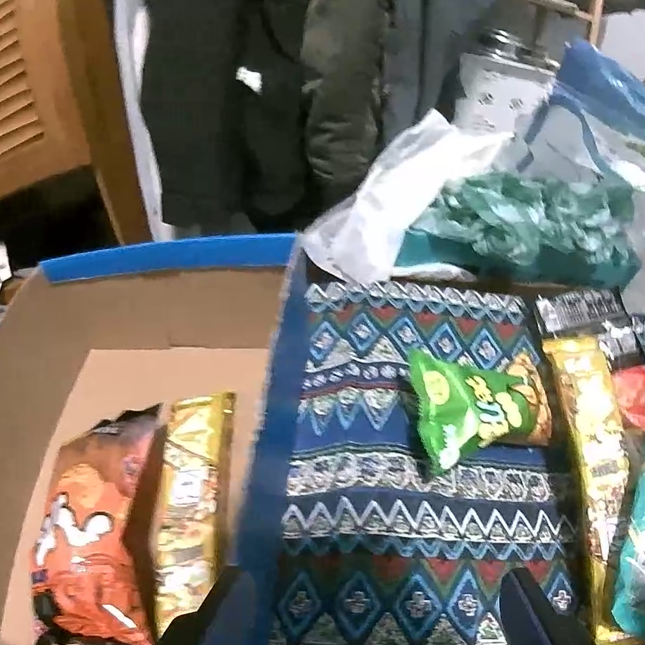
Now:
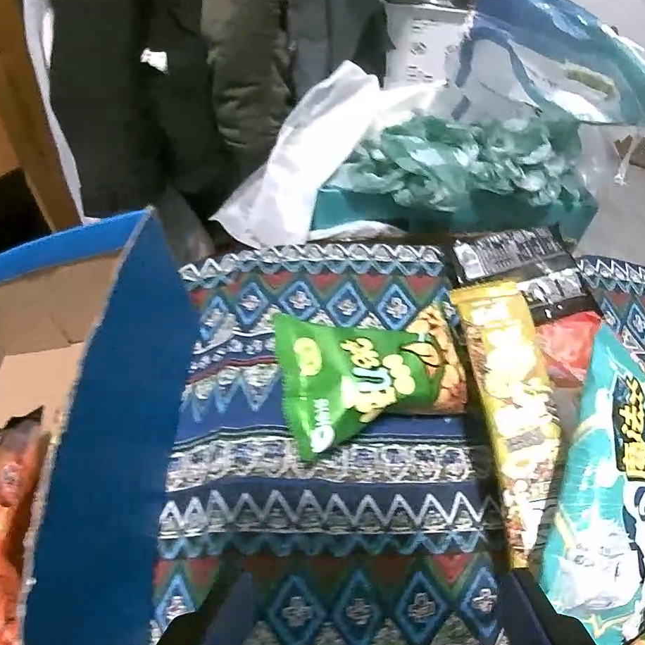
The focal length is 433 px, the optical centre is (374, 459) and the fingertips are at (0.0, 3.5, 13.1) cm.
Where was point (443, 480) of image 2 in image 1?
[529, 500]
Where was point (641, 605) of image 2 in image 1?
out of view
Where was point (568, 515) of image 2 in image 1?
[638, 528]
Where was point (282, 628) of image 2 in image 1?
[405, 618]
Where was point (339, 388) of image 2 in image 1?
[465, 417]
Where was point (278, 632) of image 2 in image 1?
[401, 622]
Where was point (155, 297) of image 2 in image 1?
[294, 316]
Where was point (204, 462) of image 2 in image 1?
[329, 471]
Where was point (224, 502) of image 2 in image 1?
[353, 507]
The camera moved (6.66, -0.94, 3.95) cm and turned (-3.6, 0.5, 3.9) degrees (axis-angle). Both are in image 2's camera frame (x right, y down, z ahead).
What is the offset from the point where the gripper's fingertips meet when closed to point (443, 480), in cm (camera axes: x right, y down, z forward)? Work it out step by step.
Same point in image 1: (529, 500)
Lens distortion: too large to triangulate
Estimated depth ≈ 25.0 cm
Right of the camera = (x - centre x) × depth / focal length = (443 - 374) × 25.0 / 433 = 4.0 cm
Down from the camera = (y - centre y) × depth / focal length = (480 - 459) × 25.0 / 433 = 1.2 cm
Offset = (right, down, depth) - fingertips = (4.0, 1.2, 25.0) - (0.0, 3.5, 13.1) = (4.0, -2.3, 11.9) cm
Would closing now pinch that exact spot? no
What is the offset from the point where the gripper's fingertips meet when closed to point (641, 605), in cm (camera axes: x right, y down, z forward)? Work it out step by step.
Same point in image 1: out of view, so can't triangulate
Estimated depth ≈ 18.6 cm
Right of the camera ≈ 14.0 cm
Down from the camera ≈ 7.7 cm
Offset = (right, down, depth) - fingertips = (14.0, 7.7, 18.6) - (0.0, 3.5, 13.1) = (14.0, 4.2, 5.5) cm
Would closing now pinch that exact spot? no
